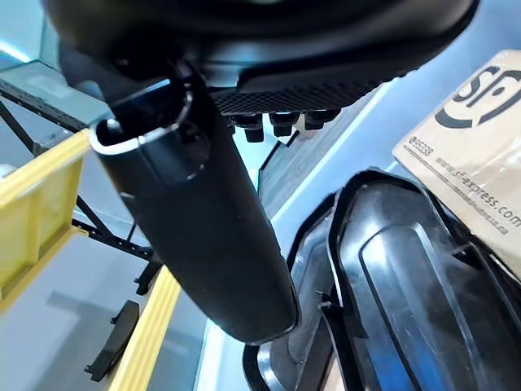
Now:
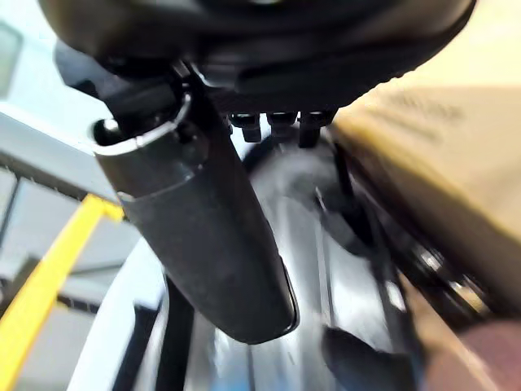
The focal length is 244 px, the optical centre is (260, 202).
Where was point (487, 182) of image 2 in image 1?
out of view
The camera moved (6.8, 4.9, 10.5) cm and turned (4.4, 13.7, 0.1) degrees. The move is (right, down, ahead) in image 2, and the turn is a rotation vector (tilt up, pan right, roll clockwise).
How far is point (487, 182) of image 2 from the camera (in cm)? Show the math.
Same point in image 1: out of view, so can't triangulate
Estimated depth ~ 9.2 cm
